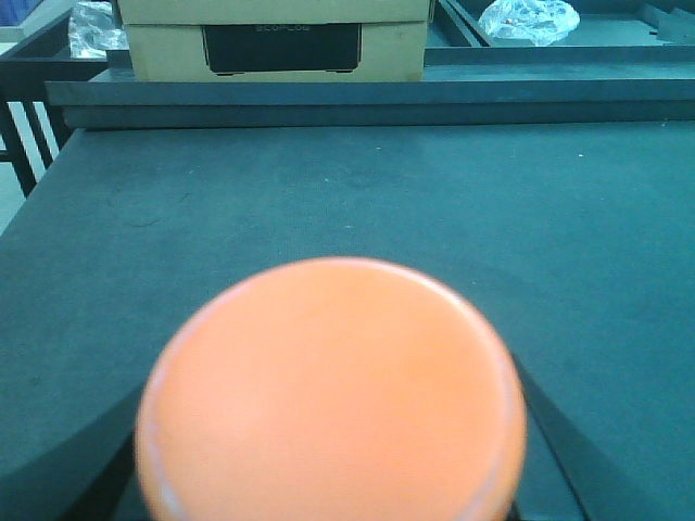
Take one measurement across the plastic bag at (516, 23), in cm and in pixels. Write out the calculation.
Physical size: about 28.2 cm
Edge pixels: (480, 23), (578, 23)
Apparent size = 578 - 480 = 98 px
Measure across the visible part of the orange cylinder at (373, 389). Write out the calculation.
Physical size: about 6.3 cm
Edge pixels: (146, 389), (520, 389)
Apparent size = 520 - 146 = 374 px
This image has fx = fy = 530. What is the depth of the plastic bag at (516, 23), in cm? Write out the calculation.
Depth = focal length * physical size / apparent size = 530 * 28.2 / 98 = 152.5 cm
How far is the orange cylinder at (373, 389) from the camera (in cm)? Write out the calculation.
Depth = focal length * physical size / apparent size = 530 * 6.3 / 374 = 8.9 cm
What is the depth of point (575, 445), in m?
0.093
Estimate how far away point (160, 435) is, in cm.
8.2
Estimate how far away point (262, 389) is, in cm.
8.7
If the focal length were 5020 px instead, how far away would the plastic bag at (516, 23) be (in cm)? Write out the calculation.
Depth = focal length * physical size / apparent size = 5020 * 28.2 / 98 = 1444.5 cm
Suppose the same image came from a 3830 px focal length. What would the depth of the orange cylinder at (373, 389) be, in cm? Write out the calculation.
Depth = focal length * physical size / apparent size = 3830 * 6.3 / 374 = 64.5 cm
